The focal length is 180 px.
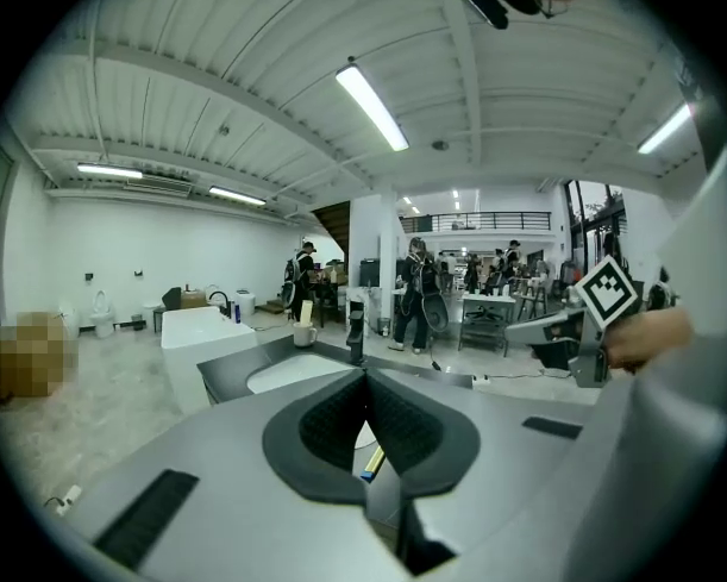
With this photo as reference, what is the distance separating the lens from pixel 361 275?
3690 millimetres

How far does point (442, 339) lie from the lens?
2.711 metres

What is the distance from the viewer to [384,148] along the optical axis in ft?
6.663

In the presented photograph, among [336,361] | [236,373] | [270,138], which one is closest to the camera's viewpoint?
[236,373]

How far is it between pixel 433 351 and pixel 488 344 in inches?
38.12

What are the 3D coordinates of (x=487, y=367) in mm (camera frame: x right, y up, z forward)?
(1476, -924, 1815)

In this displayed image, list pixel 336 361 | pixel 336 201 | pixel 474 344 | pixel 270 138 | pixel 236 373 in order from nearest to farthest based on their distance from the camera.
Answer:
pixel 236 373 → pixel 336 361 → pixel 270 138 → pixel 474 344 → pixel 336 201

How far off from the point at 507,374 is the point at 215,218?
5962 millimetres

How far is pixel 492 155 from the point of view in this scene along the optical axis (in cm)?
192.3

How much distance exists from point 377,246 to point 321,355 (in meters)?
3.659

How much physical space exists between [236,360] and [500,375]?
2349mm

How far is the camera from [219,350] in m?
1.188

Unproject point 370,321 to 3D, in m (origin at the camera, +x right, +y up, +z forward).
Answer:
(0.117, -0.514, 2.945)

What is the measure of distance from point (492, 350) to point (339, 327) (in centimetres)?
257.3

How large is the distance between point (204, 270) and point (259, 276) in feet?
4.820

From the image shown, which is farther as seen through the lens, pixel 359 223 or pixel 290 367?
pixel 359 223

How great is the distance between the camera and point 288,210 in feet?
14.371

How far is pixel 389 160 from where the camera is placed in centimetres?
244.9

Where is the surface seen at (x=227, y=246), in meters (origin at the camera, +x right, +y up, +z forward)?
(-3.297, 1.050, 3.687)

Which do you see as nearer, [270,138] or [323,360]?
[323,360]

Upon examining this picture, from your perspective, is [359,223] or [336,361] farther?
[359,223]

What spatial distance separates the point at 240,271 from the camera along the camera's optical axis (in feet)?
13.303

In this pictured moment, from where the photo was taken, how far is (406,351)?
7.914 ft
